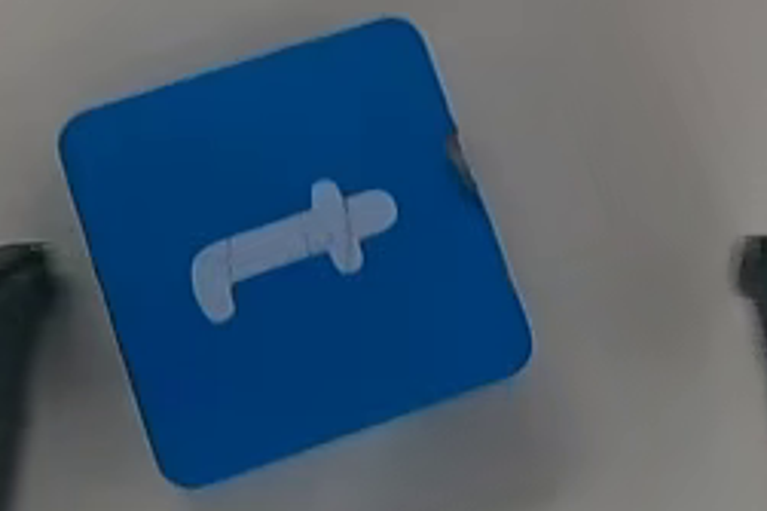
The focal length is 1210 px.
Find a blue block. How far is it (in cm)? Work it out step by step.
Pixel: (294, 252)
Opposite edges: (233, 65), (354, 428)
Size in the image = sqrt((354 - 233)^2 + (428 - 65)^2) = 383 px
Physical size ≈ 3.0 cm
Depth = focal length * physical size / size in the image = 1210 * 3.0 / 383 = 9.5 cm
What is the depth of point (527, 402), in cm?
10.3
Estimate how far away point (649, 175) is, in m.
0.11
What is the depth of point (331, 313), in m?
0.09
